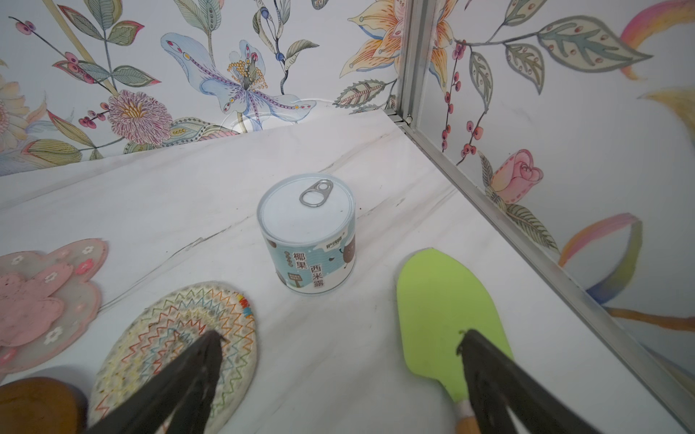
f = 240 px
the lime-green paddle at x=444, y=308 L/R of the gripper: right
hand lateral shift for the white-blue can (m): 0.019 to the left
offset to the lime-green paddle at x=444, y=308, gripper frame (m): 0.080 to the right, then 0.058 down, then 0.066 forward
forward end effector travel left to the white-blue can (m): 0.080
